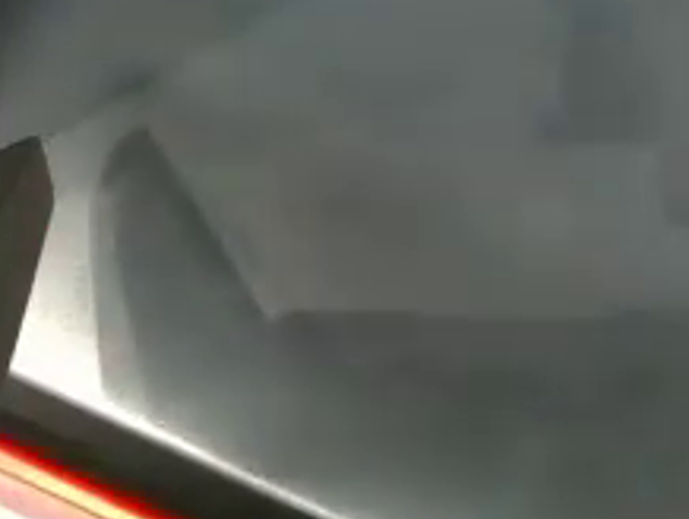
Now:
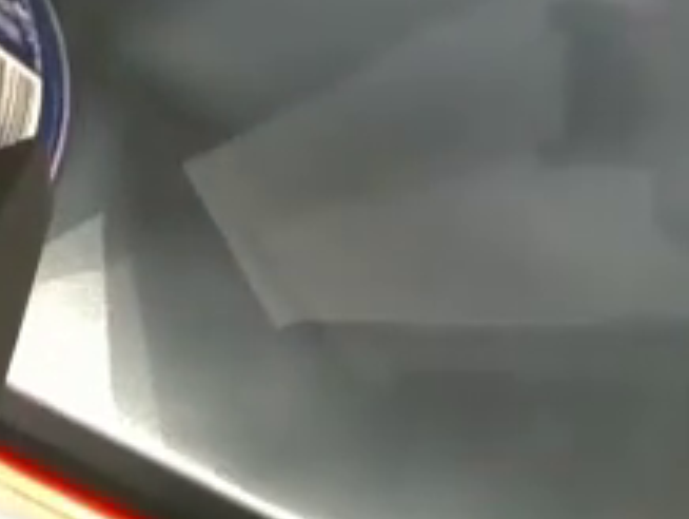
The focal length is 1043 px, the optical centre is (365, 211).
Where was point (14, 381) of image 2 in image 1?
out of view
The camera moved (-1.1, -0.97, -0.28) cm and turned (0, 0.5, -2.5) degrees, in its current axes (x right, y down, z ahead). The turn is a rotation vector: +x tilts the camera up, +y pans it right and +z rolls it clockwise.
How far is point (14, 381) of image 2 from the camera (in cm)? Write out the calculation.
Same point in image 1: out of view, so can't triangulate
Depth ≈ 14.6 cm
